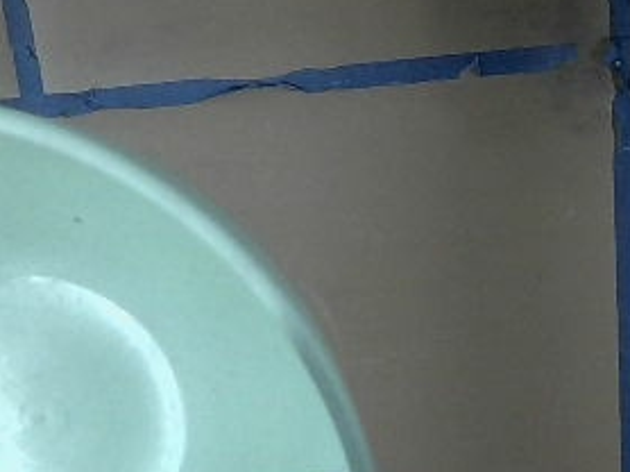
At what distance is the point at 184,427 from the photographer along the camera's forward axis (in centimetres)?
19.9

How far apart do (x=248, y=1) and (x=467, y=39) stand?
3.50 inches

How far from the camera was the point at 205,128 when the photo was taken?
426 millimetres

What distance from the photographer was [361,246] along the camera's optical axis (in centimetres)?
43.9

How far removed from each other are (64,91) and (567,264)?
22.0cm

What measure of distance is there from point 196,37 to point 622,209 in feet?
0.616

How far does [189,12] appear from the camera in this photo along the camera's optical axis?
41.3 centimetres

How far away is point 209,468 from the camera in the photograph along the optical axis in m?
0.195

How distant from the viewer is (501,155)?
427mm

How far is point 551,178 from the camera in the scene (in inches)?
16.91

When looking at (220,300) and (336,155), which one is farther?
(336,155)

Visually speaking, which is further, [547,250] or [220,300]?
[547,250]

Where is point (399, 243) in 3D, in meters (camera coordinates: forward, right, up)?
(0.439, 0.035, -0.003)

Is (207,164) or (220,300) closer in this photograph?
(220,300)

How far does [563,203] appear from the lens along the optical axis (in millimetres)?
433

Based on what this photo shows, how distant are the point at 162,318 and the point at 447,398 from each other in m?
0.287

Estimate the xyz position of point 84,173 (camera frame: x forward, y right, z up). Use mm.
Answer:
(162, -36, 10)

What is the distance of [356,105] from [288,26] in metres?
0.042

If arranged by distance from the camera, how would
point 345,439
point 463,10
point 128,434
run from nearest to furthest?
point 345,439 < point 128,434 < point 463,10

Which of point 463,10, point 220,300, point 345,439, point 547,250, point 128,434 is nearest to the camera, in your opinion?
point 345,439

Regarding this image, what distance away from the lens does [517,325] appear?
1.471 feet

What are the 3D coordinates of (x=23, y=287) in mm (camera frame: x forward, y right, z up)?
(193, -54, -9)
